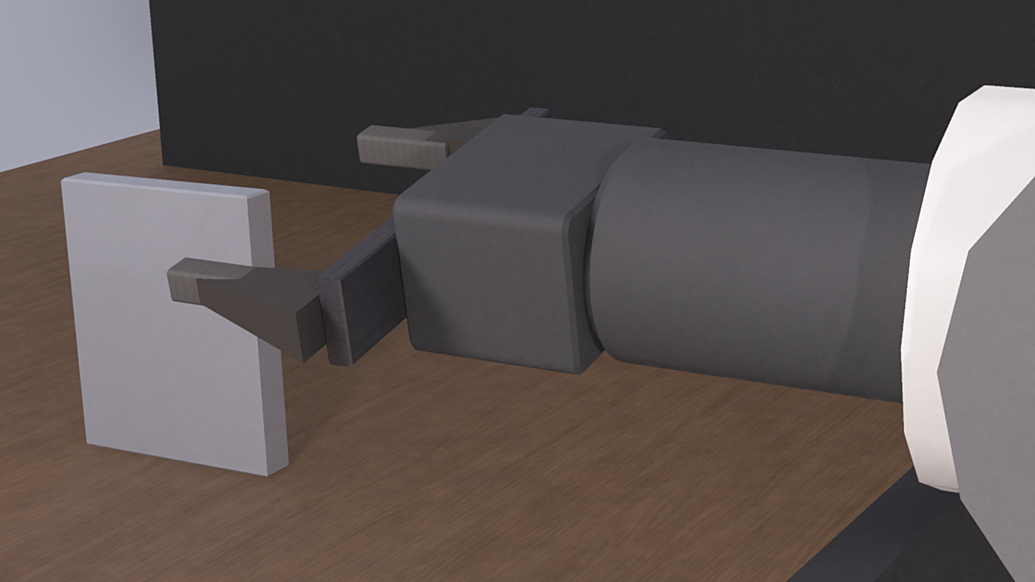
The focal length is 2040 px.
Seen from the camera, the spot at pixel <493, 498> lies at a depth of 299.1 cm.
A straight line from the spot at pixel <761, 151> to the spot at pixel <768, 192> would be 1.7 cm long.
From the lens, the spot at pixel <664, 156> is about 42.6 cm away.
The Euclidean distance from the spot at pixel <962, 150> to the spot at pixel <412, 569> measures 240.7 cm.
